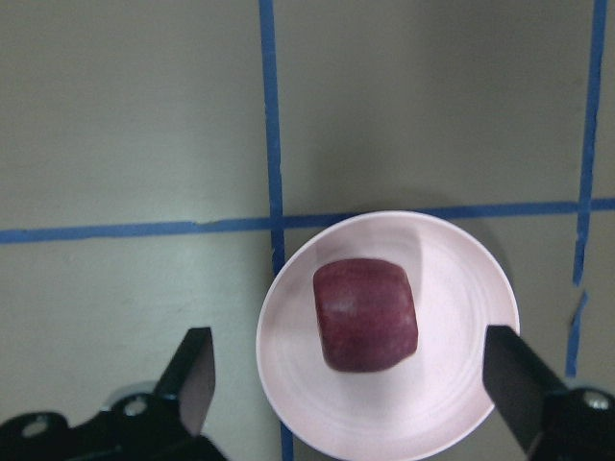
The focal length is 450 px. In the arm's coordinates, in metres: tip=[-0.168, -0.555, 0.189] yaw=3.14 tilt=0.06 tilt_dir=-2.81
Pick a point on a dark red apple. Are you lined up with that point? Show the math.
Dark red apple: at (366, 314)
Going straight down, the gripper lands at: (322, 240)
Gap right in the image ≈ 0.023 m
Gap up in the image ≈ -0.036 m
Image right, in the arm's axes = (cos(yaw), sin(yaw)) = (cos(3.14), sin(3.14)) = (-1.000, 0.002)
Image up, in the arm's axes = (-sin(yaw), cos(yaw)) = (-0.002, -1.000)
Move = gap right × image right + gap up × image up = 0.023 × (-1.000, 0.002) + (-0.036) × (-0.002, -1.000) = (-0.023, 0.036) m
Goal = tip + move = (-0.168, -0.555) + (-0.023, 0.036) = (-0.191, -0.519) m
Length of the move = √((-0.023)² + 0.036²) = 0.043 m
Lined up (within 0.02 m)? 0.043 ≥ 0.02, so no
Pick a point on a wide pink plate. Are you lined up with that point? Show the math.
Wide pink plate: at (406, 412)
Going straight down, the gripper lands at: (322, 240)
Gap right in the image ≈ 0.067 m
Gap up in the image ≈ -0.149 m
Image right, in the arm's axes = (cos(yaw), sin(yaw)) = (cos(3.14), sin(3.14)) = (-1.000, 0.002)
Image up, in the arm's axes = (-sin(yaw), cos(yaw)) = (-0.002, -1.000)
Move = gap right × image right + gap up × image up = 0.067 × (-1.000, 0.002) + (-0.149) × (-0.002, -1.000) = (-0.067, 0.149) m
Goal = tip + move = (-0.168, -0.555) + (-0.067, 0.149) = (-0.235, -0.406) m
Length of the move = √((-0.067)² + 0.149²) = 0.163 m
Lined up (within 0.02 m)? 0.163 ≥ 0.02, so no
